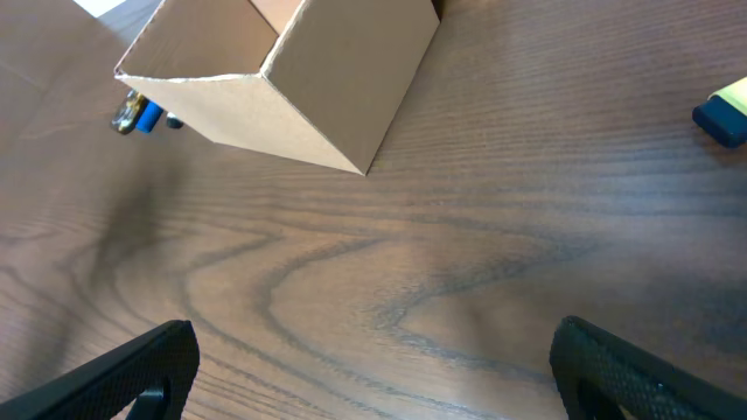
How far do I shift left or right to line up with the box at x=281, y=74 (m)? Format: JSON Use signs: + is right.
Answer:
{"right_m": -0.044}
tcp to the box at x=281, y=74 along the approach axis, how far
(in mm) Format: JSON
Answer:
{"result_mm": 123}
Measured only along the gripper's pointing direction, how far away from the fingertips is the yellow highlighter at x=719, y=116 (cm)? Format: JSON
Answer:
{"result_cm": 8.6}
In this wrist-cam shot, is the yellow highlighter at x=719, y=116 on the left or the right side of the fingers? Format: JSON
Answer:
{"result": "right"}
